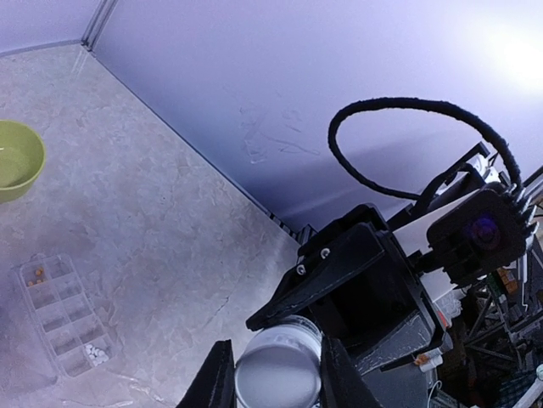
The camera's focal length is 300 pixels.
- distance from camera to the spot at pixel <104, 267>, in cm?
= 32.0
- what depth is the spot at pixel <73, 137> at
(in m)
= 0.393
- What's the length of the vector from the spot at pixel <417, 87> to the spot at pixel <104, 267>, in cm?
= 61.1
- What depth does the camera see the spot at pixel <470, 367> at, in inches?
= 89.6
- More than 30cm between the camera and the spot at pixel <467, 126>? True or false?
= true
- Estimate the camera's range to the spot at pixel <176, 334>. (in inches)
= 13.1
